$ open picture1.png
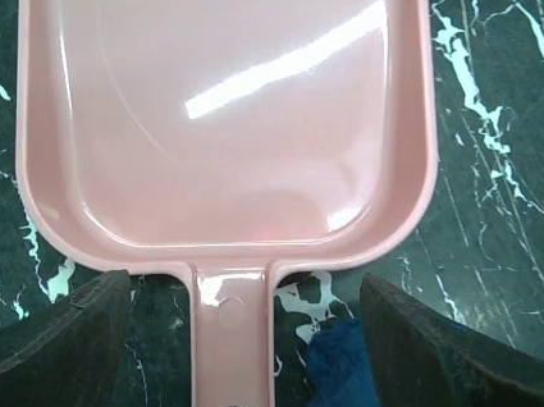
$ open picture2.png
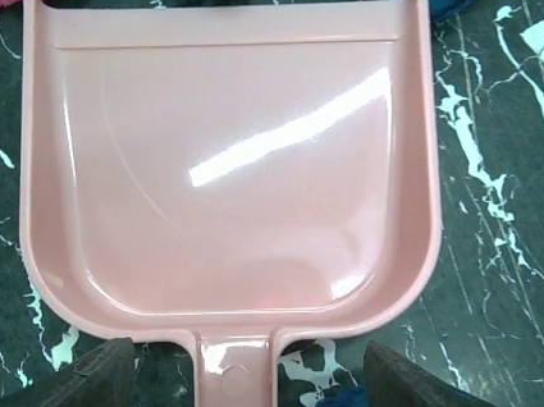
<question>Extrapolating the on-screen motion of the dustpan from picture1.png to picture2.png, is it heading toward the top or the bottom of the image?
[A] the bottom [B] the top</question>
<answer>A</answer>
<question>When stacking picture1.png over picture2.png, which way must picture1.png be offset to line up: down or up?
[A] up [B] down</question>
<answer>B</answer>
